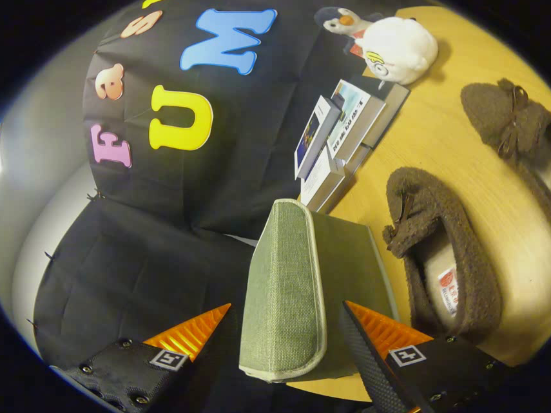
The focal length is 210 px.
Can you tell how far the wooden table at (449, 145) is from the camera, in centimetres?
It's 19.1 cm away.
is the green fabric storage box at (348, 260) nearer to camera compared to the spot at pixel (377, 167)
Yes.
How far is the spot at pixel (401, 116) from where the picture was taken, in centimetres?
Around 30.6 cm.
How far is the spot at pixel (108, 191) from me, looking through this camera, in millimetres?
About 1068 mm from the camera.
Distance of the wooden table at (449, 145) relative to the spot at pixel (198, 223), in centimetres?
Roughly 119.3 cm.
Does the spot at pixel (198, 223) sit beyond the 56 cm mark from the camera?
Yes.
